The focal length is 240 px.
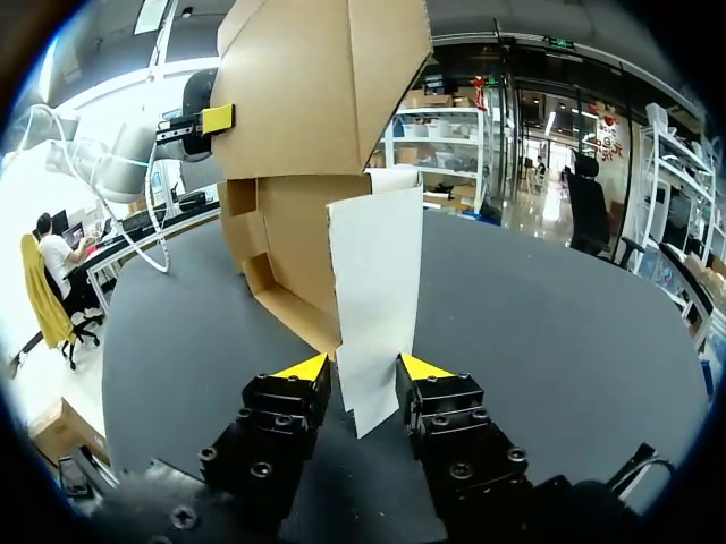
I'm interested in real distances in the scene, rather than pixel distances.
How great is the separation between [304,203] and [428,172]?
2.95 meters

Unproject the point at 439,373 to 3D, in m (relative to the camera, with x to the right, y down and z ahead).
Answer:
(0.031, 0.042, 0.091)

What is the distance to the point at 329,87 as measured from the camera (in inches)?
2.99

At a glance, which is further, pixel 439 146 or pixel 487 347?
pixel 439 146

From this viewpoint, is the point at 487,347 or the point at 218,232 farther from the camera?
the point at 218,232

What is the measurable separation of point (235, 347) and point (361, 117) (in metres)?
0.21

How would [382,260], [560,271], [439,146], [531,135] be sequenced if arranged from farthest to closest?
[531,135], [439,146], [560,271], [382,260]

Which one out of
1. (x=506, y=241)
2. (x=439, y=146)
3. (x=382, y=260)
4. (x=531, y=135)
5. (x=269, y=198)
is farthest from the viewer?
(x=531, y=135)

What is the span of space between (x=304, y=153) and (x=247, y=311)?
19.6 centimetres

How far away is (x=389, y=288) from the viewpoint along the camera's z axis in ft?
0.31

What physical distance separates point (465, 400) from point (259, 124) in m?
0.18

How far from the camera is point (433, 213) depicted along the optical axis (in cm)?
55.0

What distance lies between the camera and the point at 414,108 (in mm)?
2223

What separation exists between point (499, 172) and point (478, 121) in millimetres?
597

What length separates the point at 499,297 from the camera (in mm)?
243

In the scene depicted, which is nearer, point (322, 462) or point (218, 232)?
point (322, 462)

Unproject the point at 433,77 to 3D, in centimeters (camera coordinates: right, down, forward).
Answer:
(73.7, -210.5, 186.6)

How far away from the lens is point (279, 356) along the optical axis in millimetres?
184

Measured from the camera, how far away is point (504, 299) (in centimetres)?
23.8

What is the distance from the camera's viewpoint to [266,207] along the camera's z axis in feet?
0.78

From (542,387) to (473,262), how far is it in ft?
0.71

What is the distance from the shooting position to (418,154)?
2602mm

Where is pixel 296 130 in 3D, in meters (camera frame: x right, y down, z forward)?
(-0.035, -0.071, 0.101)
